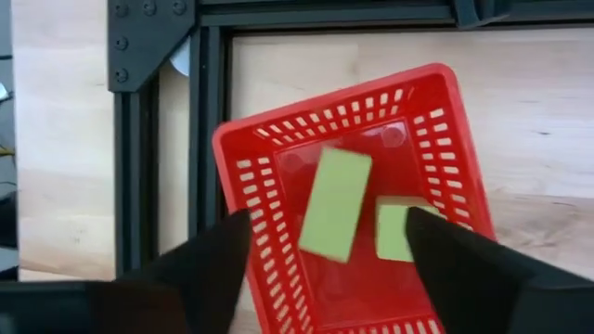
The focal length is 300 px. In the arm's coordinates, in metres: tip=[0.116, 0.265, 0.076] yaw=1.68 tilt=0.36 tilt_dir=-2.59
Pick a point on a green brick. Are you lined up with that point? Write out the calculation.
Green brick: pixel (334, 204)
Where the gripper would land: (335, 201)
Offset right in the picture ≈ 0.000 m
Offset up in the picture ≈ -0.002 m
Picture right, in the arm's axes = (cos(yaw), sin(yaw)) = (cos(1.68), sin(1.68)) = (-0.109, 0.994)
Picture up, in the arm's axes = (-sin(yaw), cos(yaw)) = (-0.994, -0.109)
Move = offset right × picture right + offset up × picture up = 0.000 × (-0.109, 0.994) + (-0.002) × (-0.994, -0.109) = (0.002, 0.000) m
New position = tip + move = (0.116, 0.265) + (0.002, 0.000) = (0.118, 0.265) m
Length of the move = √(0.002² + 0.000²) = 0.002 m
Lined up (within 0.02 m)? 0.002 < 0.02, so yes
